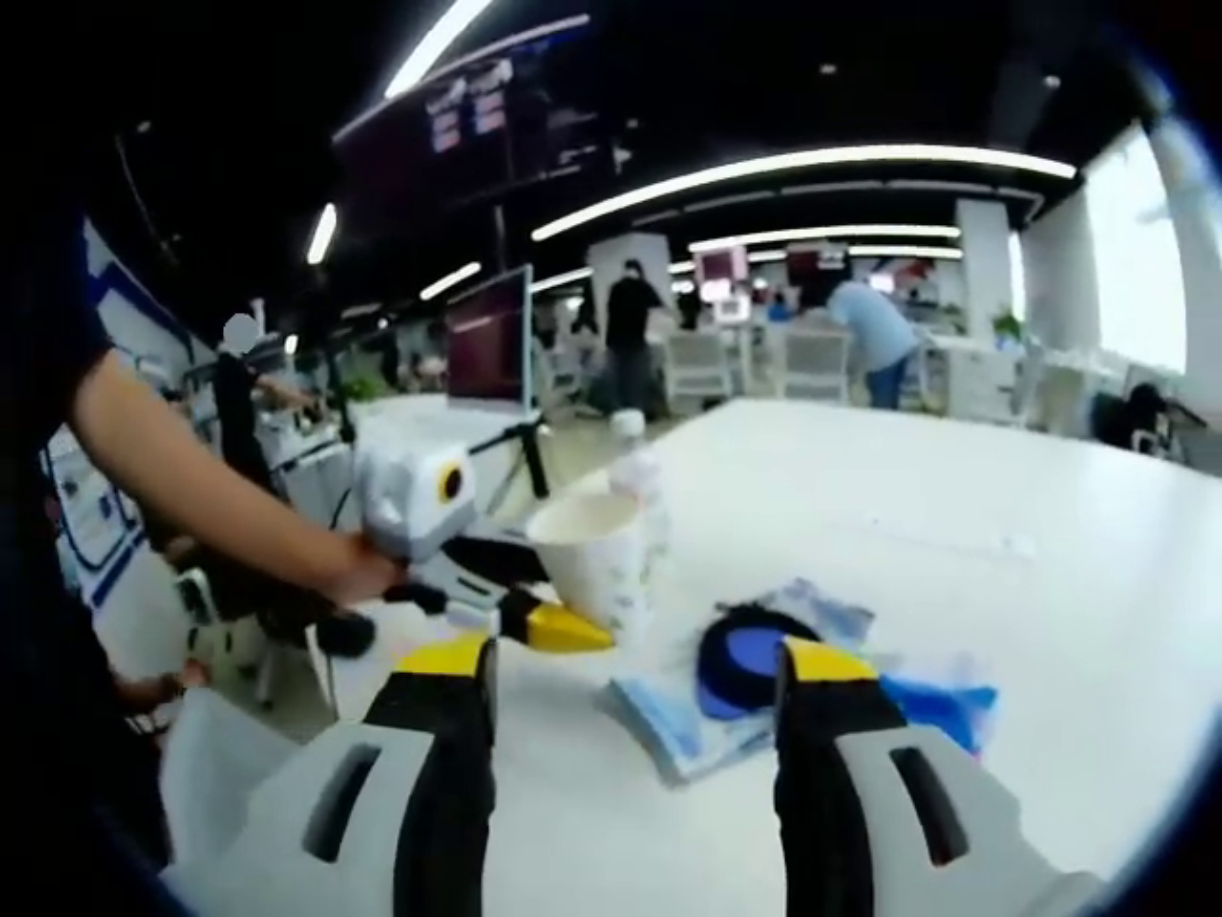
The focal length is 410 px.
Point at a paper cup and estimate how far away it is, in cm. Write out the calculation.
Position in the image: (608, 574)
Edge pixels: (542, 567), (647, 564)
Span in the image = sqrt((647 - 542)^2 + (567 - 564)^2) = 105 px
Actual span ≈ 5.8 cm
Distance = focal length * actual span / span in the image = 410 * 5.8 / 105 = 22.6 cm
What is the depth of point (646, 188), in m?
3.644
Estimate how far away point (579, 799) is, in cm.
20.5
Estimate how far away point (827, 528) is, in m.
0.477
